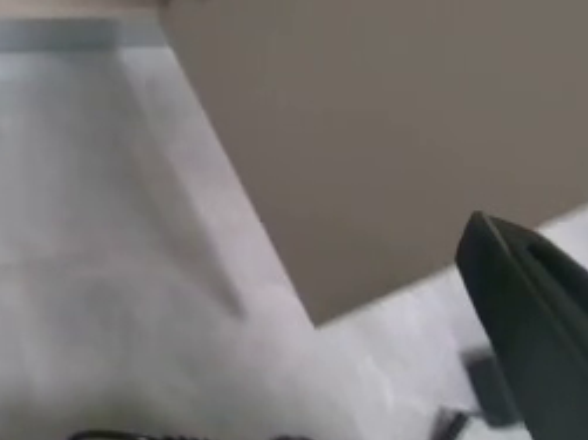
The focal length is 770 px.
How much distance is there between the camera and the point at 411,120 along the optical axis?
0.64m

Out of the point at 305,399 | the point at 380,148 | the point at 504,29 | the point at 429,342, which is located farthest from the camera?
the point at 429,342

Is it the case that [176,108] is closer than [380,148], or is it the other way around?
[380,148]

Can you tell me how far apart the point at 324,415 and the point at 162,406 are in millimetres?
204

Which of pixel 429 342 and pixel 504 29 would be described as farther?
pixel 429 342

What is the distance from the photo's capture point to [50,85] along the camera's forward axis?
0.87m

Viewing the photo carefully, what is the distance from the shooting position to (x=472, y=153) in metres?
0.61

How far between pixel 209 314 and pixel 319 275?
6.67 inches

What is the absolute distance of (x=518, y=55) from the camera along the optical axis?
22.24 inches

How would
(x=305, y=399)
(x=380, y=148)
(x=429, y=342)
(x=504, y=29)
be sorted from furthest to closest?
(x=429, y=342)
(x=305, y=399)
(x=380, y=148)
(x=504, y=29)

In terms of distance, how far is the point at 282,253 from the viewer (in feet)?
2.59

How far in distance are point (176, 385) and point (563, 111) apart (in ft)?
1.55

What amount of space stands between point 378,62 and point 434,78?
5.3cm

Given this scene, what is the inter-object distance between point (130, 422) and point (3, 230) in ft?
0.81

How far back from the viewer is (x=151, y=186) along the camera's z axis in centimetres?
89.3

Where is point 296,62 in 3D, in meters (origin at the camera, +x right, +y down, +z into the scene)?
(-0.002, -0.141, 0.712)

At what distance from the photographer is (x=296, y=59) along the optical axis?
2.335 ft

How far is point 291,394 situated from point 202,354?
0.12 metres

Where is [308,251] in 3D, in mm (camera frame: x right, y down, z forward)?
(10, 31, 772)

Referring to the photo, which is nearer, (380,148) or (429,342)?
(380,148)

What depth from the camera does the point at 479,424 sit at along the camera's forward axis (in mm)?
1010

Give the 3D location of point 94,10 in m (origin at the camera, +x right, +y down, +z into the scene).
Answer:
(-0.208, -0.220, 0.788)

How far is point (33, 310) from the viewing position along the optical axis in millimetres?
764
